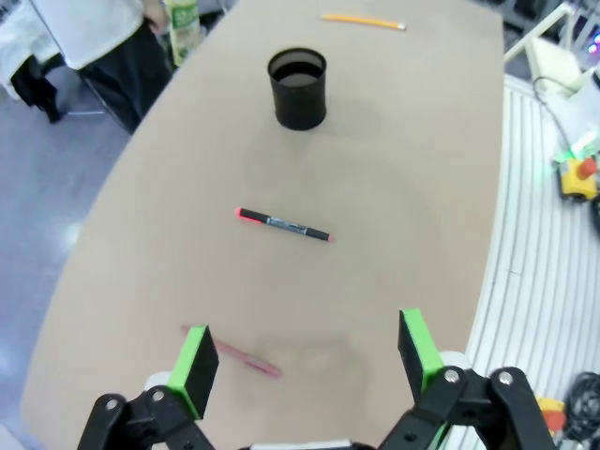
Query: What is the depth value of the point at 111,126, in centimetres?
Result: Roughly 173.7 cm.
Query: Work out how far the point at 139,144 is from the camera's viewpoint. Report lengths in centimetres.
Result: Estimated at 52.7 cm.
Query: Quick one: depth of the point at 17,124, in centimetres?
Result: It's 187.0 cm away.
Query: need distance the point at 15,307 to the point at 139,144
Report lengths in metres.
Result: roughly 1.719 m
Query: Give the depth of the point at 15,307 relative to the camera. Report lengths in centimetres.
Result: 141.3 cm from the camera.
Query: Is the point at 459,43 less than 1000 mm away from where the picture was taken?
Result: Yep.
